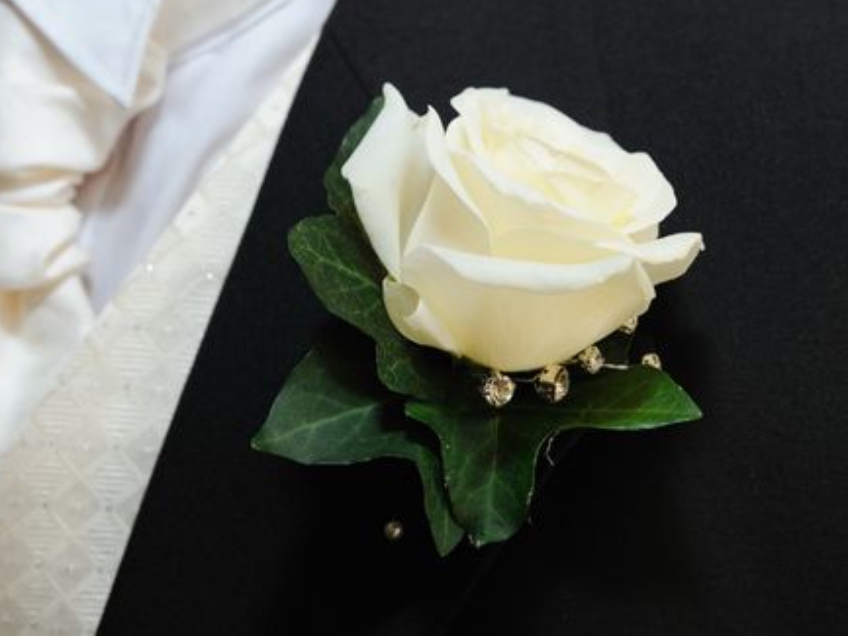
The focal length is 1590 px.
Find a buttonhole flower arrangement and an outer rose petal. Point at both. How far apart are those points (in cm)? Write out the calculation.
Buttonhole flower arrangement: at (480, 304), depth ≈ 29.1 cm
Outer rose petal: at (518, 306), depth ≈ 28.8 cm
Difference in the image plane ≈ 0.6 cm
Depth difference = 29.1 - 28.8 = 0.3 cm
Straight-line distance = √(difference in the image plane² + depth difference²) = √(0.6² + 0.3²) = 0.7 cm
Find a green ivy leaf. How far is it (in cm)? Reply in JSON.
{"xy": [523, 433], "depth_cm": 30.8}
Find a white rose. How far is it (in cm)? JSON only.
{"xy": [512, 229], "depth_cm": 28.9}
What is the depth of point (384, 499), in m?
0.350
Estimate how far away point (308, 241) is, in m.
0.314
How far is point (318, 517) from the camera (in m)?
0.360
